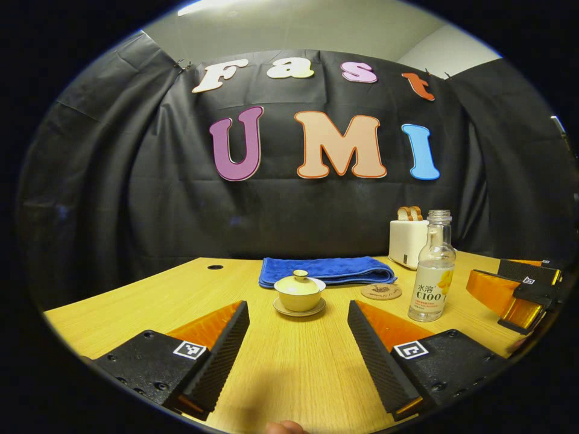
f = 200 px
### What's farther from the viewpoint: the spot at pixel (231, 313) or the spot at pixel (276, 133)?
spot at pixel (276, 133)

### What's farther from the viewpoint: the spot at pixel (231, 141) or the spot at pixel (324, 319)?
spot at pixel (231, 141)

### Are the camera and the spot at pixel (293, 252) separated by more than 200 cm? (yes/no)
No

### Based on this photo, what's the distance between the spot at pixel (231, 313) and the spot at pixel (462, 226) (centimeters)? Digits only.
98.6

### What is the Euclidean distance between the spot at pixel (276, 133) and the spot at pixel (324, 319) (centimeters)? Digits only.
69.1

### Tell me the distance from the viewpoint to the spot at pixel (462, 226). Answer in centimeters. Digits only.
62.5

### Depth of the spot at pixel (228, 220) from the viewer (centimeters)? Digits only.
71.6

